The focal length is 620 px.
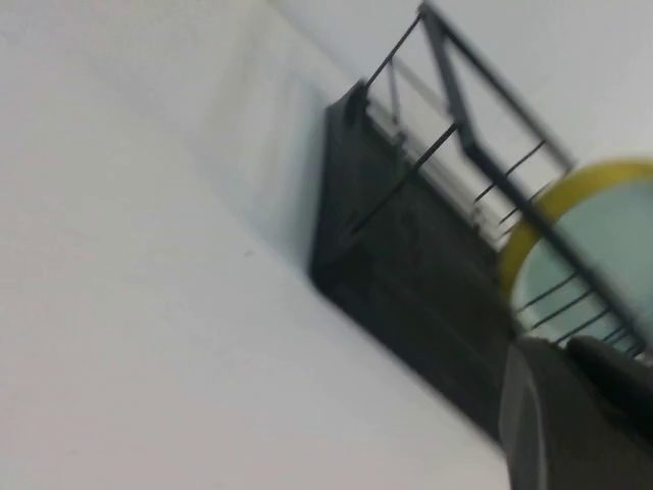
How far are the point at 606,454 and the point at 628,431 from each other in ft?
0.034

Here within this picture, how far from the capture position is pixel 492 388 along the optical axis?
0.443 metres

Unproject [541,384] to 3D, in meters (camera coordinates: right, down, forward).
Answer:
(0.033, 0.020, 0.094)

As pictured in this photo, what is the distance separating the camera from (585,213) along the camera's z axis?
1.828 feet

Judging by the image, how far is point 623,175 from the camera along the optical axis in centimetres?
54.0

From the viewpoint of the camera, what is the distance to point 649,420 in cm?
8.5

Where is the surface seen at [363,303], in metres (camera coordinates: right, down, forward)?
(0.029, 0.034, 0.414)

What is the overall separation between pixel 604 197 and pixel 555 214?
0.044m

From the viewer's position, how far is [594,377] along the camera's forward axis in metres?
0.098

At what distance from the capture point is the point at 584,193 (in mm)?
547

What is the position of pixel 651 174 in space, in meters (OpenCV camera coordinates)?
(0.286, -0.068, 0.539)

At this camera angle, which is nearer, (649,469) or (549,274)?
(649,469)

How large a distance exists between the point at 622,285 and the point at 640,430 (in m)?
0.560

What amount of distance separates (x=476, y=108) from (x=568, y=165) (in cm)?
13.4

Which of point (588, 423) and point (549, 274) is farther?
point (549, 274)

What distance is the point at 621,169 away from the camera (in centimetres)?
54.3

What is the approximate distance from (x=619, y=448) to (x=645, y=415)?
0.011 m

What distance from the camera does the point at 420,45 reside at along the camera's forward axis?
765 mm

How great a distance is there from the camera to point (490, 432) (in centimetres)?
43.8
